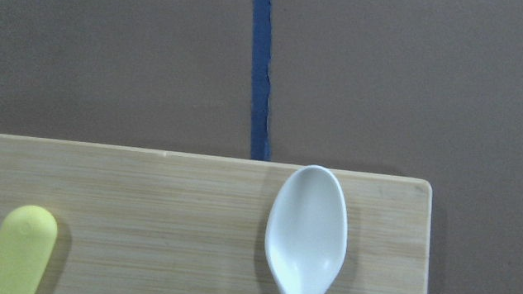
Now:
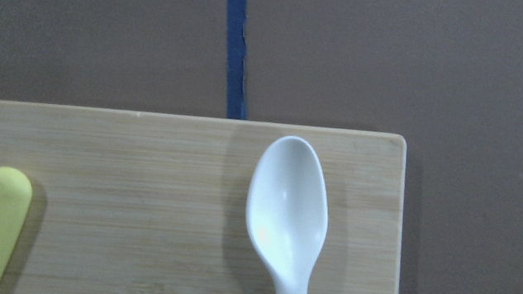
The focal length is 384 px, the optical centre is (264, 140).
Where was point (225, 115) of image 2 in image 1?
[250, 154]
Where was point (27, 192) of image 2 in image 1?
[52, 231]
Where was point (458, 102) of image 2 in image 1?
[482, 146]
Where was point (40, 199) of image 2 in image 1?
[64, 238]
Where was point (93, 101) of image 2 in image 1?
[118, 137]
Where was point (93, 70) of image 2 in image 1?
[119, 107]
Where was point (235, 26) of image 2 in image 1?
[261, 66]
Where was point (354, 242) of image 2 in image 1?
[379, 289]
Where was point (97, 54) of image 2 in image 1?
[124, 90]
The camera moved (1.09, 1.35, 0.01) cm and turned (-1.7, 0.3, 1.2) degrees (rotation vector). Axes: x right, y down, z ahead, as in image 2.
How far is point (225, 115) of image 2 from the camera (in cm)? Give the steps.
In image 1: (250, 154)
Lens distortion: small
With the camera's turn undone = (250, 154) rotated by (1.7, -0.3, -1.2) degrees = (248, 143)
Shift in y = 143 - 115 = 28 px
Pixels from centre = 143 - 140 = 3 px
Depth = (focal length * move down - pixels from centre * move ahead) / shift = (384 * 1.35 - 3 * 0.01) / 28 = (518.4 - 0.03) / 28 = 518.37 / 28 = 18.5 cm
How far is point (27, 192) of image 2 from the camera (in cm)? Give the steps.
In image 1: (52, 231)
Lens distortion: small
With the camera's turn undone = (52, 231) rotated by (1.7, -0.3, -1.2) degrees = (53, 224)
Shift in y = 224 - 192 = 32 px
Pixels from centre = 224 - 140 = 84 px
Depth = (focal length * move down - pixels from centre * move ahead) / shift = (384 * 1.35 - 84 * 0.01) / 32 = (518.4 - 0.84) / 32 = 517.56 / 32 = 16.2 cm
